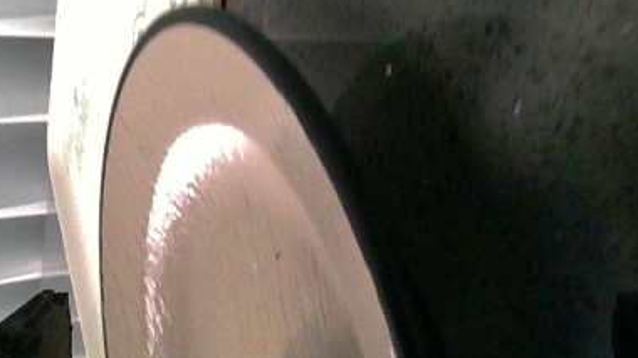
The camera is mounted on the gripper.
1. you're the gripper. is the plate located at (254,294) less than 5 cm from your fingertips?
Nope
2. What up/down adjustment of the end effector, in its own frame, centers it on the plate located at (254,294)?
7.2 cm down
